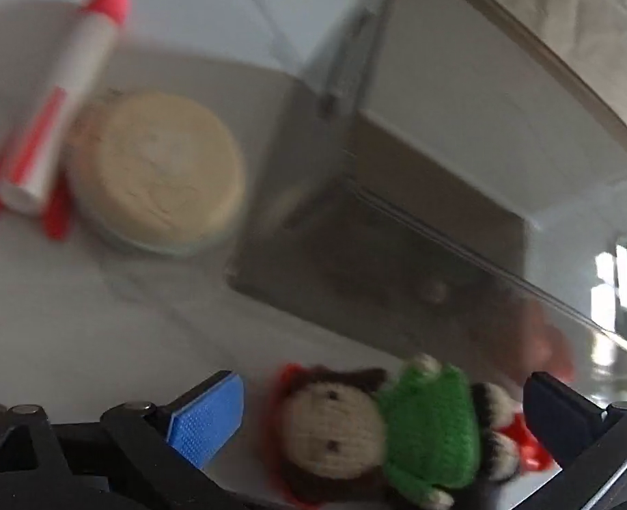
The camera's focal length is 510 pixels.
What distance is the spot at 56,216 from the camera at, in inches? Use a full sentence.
The camera sees the spot at 56,216 at a depth of 10.0 inches.
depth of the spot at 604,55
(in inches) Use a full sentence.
Along the camera's viewing axis, the spot at 604,55 is 35.5 inches out.
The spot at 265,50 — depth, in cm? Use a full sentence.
Looking through the camera, the spot at 265,50 is about 38.2 centimetres away.
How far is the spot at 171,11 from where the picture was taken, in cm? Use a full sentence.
Measured from the camera, the spot at 171,11 is 34.7 centimetres away.
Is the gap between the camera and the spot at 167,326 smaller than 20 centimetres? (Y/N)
N
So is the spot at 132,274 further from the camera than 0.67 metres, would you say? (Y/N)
N
